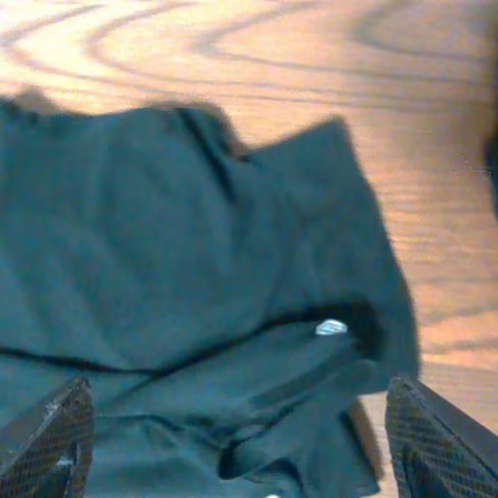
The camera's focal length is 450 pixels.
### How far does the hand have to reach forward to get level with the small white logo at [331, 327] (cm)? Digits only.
18.6

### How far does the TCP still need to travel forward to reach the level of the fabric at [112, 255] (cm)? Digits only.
26.4

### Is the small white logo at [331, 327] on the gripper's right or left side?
right

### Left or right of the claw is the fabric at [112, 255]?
left

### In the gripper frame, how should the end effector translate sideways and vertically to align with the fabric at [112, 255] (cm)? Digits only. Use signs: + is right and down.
(-10.5, 9.0)

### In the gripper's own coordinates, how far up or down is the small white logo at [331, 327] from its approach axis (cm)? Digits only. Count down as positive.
10.7

